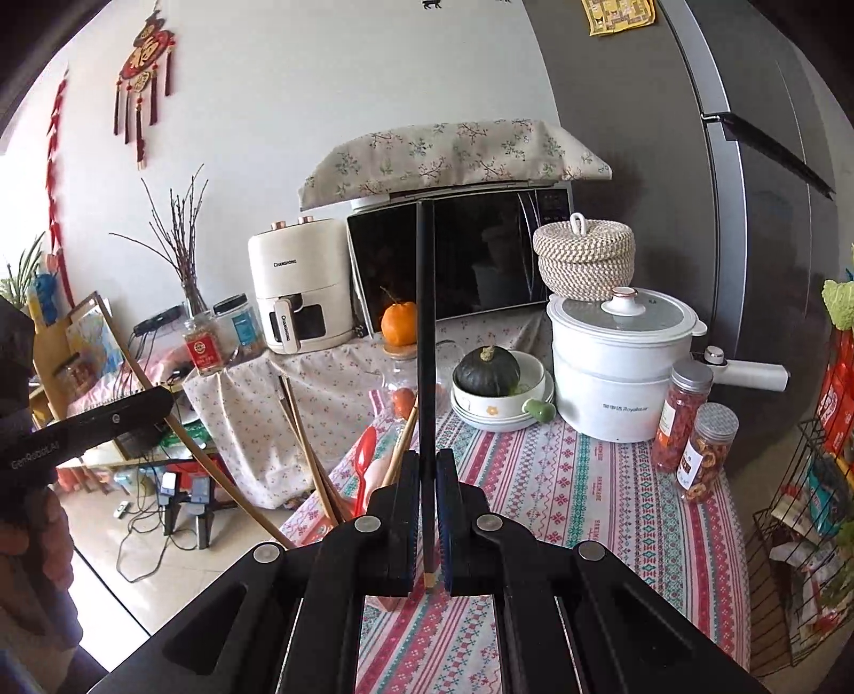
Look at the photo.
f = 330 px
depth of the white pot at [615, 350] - 0.35 meters
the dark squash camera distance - 0.48 meters
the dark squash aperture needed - 0.10 meters
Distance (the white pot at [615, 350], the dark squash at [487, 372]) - 0.19 meters
